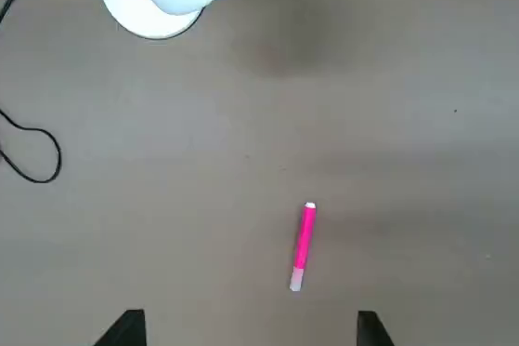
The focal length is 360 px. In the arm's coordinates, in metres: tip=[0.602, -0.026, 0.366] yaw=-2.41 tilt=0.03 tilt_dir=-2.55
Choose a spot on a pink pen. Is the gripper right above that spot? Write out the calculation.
Pink pen: pixel (301, 246)
Where the gripper would land: (263, 201)
Offset right in the picture ≈ 0.053 m
Offset up in the picture ≈ -0.065 m
Picture right, in the arm's axes = (cos(yaw), sin(yaw)) = (cos(-2.41), sin(-2.41)) = (-0.744, -0.668)
Picture up, in the arm's axes = (-sin(yaw), cos(yaw)) = (0.668, -0.744)
Move = offset right · picture right + offset up · picture up = 0.053 · (-0.744, -0.668) + (-0.065) · (0.668, -0.744) = (-0.083, 0.013) m
Target = tip + move = (0.602, -0.026) + (-0.083, 0.013) = (0.519, -0.013) m
Length of the move = √((-0.083)² + 0.013²) = 0.084 m
Lined up (within 0.02 m)? 0.084 ≥ 0.02, so no
